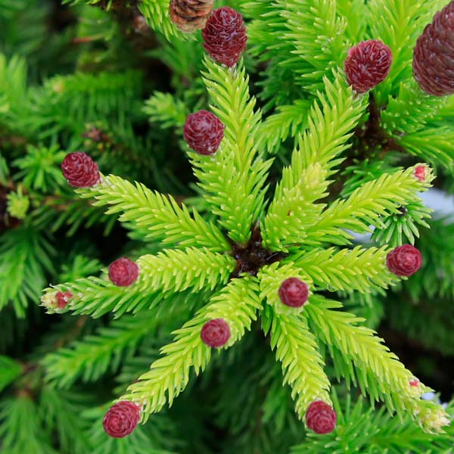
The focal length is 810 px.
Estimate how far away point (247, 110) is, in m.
0.265
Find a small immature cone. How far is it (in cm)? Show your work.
Location: (225, 35)
Endpoints: (224, 7), (227, 66)
Apparent size = √((227 - 224)² + (66 - 7)²) = 59 px
Physical size ≈ 1.8 cm
Depth = focal length × physical size / apparent size = 810 × 1.8 / 59 = 24.7 cm
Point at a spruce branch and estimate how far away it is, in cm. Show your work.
Location: (232, 153)
Endpoints: (228, 68), (238, 242)
Apparent size = √((238 - 228)² + (242 - 68)²) = 174 px
Physical size ≈ 5.7 cm
Depth = focal length × physical size / apparent size = 810 × 5.7 / 174 = 26.5 cm
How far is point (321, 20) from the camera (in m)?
0.271
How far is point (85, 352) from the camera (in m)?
0.337
